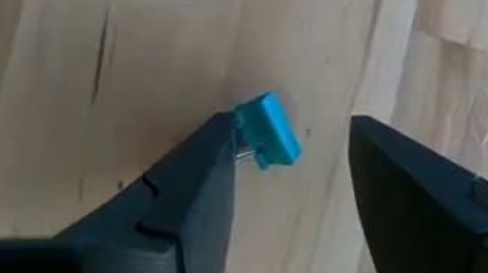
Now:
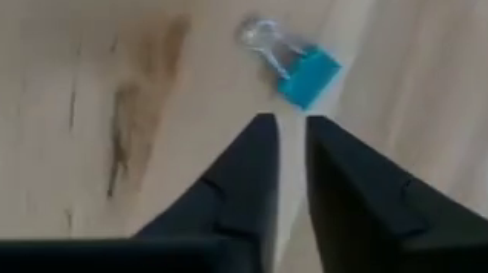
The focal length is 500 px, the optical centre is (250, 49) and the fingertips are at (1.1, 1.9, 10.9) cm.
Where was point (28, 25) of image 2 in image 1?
[21, 161]
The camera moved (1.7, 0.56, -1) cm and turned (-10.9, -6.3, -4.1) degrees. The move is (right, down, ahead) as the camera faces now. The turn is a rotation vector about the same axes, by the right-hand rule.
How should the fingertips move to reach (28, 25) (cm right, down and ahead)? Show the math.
Match in image 1: (21, 161)
Lens distortion: small
Without the rotation = (21, 161) rotated by (10.9, 6.3, 4.1) degrees = (85, 48)
Shift in x = 85 - 28 = 57 px
Pixels from centre = 85 - 250 = -165 px
Depth = (focal length * move right - pixels from centre * move ahead) / shift = (500 * 1.7 - (-165) * (-1)) / 57 = (850 - 165) / 57 = 685 / 57 = 12.0 cm
Right of the camera = (x - centre x) * depth / focal length = (28 - 250) * 12.0 / 500 = -5.3 cm
Down from the camera = (y - centre y) * depth / focal length = (25 - 49) * 12.0 / 500 = -0.6 cm
From the fingertips = (right, down, depth) - fingertips = (-5.3, -0.6, 12.0) - (1.1, 1.9, 10.9) = (-6.4, -2.5, 1.1) cm
If I closed now, would that point be between the fingertips? no
